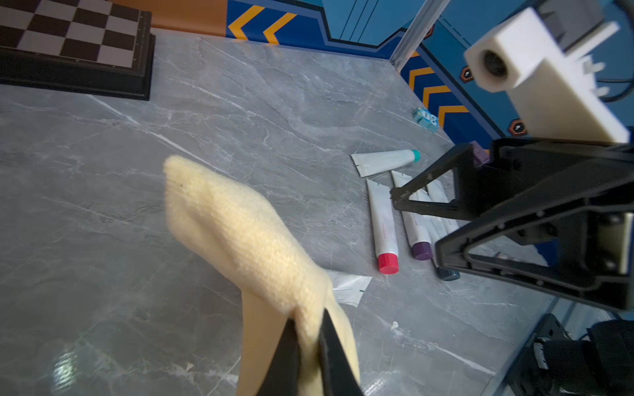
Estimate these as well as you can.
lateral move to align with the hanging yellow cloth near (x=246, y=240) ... Left 25 millimeters.
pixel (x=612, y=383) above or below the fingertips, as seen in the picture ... Below.
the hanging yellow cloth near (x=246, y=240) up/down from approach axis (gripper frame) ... Up 33 millimeters.
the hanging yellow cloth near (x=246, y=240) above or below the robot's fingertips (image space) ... Above.
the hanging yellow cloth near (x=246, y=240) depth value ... 88 millimeters.
